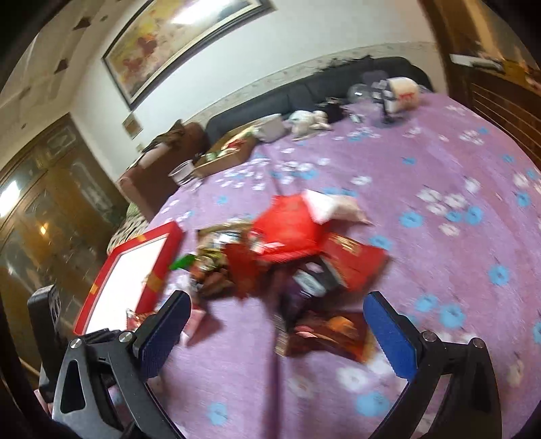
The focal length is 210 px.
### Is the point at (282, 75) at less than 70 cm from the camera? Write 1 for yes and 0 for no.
0

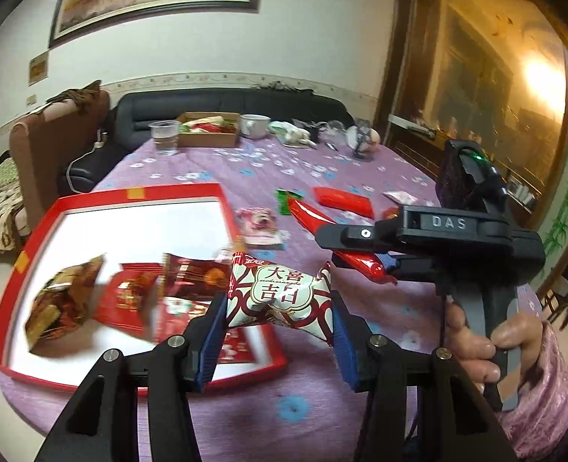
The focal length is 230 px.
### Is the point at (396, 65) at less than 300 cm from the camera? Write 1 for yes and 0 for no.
1

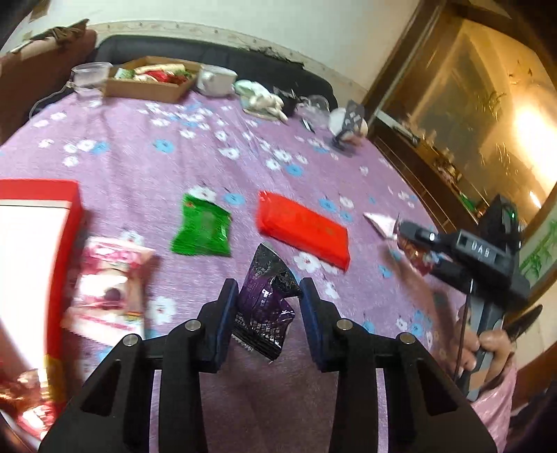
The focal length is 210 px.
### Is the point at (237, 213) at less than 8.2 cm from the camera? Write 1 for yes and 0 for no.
0

